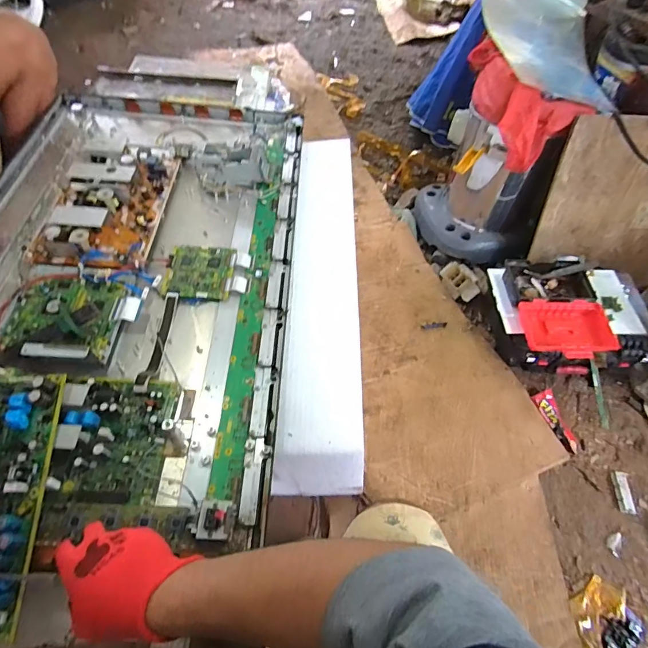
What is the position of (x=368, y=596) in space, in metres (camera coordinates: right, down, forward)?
(0.031, 0.193, 0.289)

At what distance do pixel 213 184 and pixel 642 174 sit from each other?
3.437ft

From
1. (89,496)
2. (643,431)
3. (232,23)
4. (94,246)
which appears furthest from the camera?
(232,23)

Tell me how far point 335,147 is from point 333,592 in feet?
3.231

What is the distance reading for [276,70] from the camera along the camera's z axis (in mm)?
1697

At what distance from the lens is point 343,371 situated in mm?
688

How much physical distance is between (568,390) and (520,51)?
956 mm

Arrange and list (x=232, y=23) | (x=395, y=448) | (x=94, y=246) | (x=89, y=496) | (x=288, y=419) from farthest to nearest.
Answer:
1. (x=232, y=23)
2. (x=395, y=448)
3. (x=94, y=246)
4. (x=288, y=419)
5. (x=89, y=496)

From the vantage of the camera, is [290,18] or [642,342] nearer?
[642,342]

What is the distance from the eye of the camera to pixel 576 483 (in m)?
0.933

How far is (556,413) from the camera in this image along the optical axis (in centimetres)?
102.2

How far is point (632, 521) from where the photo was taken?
0.906 m

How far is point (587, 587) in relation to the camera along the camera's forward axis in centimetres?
81.8

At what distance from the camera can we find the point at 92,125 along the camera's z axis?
0.967m

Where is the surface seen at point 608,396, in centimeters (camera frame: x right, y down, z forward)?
(73.1, 18.8, 105.1)

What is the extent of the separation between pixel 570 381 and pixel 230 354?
910 mm

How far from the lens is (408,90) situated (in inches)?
68.58

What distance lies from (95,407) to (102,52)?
1793 millimetres

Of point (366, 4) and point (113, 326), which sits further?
point (366, 4)

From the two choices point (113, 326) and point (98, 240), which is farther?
point (98, 240)

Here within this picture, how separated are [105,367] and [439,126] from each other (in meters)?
1.446

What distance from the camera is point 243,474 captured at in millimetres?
558

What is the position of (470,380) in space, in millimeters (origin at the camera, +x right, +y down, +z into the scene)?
(364, 140, 1014)
